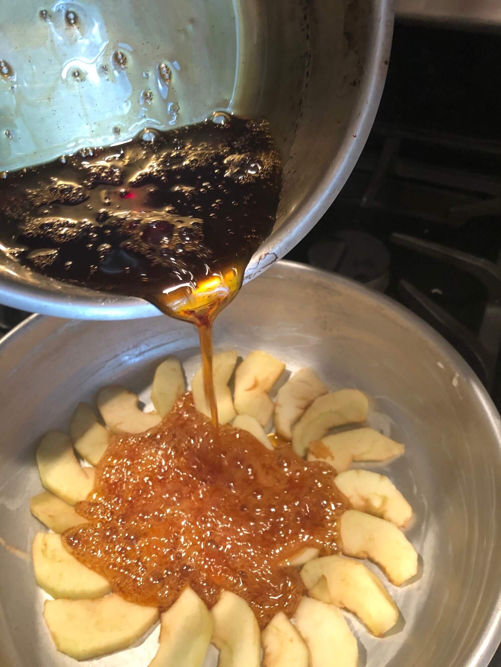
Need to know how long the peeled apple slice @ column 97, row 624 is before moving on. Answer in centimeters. I make the peeled apple slice @ column 97, row 624 about 6.6 centimeters.
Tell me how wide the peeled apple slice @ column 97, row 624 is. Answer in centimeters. Somewhere near 3.4 centimeters.
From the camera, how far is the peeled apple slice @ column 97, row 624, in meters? Around 0.475 meters.
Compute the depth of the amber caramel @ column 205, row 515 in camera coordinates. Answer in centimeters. Estimated at 52.2 centimeters.
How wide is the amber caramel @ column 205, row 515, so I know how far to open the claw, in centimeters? Around 17.4 centimeters, I'd say.
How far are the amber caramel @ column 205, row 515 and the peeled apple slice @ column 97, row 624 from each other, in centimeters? About 9.6 centimeters.
